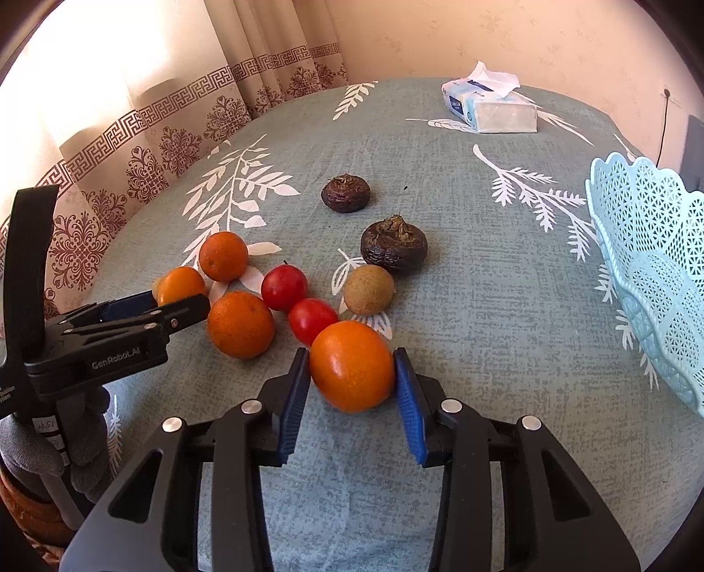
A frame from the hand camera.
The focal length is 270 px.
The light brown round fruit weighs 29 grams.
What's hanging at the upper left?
A patterned curtain
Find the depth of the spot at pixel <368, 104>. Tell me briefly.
About 386 mm.
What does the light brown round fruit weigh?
29 grams
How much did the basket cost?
Can't tell from the photo
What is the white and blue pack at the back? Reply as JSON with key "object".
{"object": "pack of tissues"}
